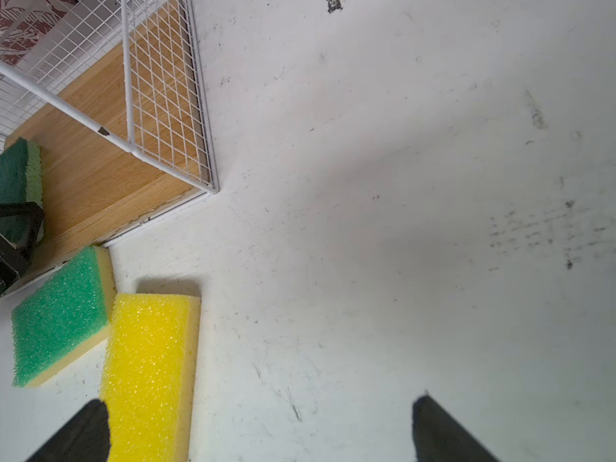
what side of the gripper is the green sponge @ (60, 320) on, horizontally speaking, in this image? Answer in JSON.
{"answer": "left"}

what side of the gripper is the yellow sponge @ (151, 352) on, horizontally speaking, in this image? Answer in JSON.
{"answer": "left"}

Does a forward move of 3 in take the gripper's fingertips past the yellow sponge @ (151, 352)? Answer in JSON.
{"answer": false}

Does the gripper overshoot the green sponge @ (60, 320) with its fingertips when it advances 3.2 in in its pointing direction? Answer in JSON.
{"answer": false}

